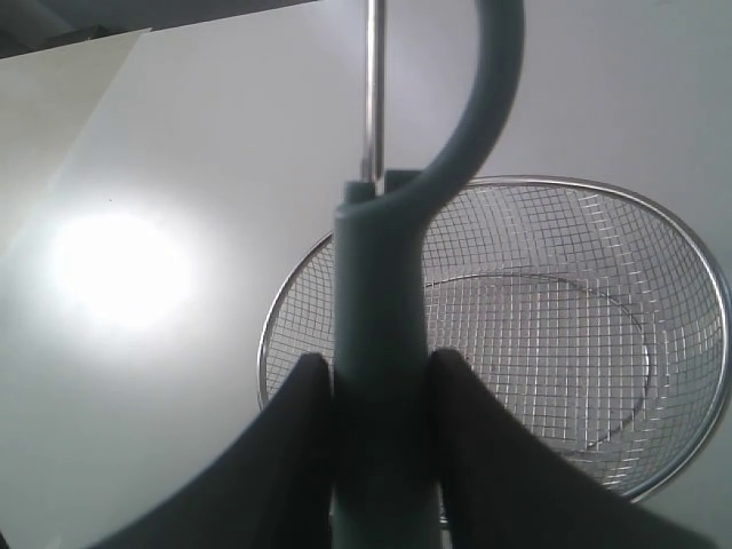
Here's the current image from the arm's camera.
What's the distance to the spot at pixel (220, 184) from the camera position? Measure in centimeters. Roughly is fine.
67 cm.
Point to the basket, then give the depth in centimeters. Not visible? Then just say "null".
(676, 399), 32 cm
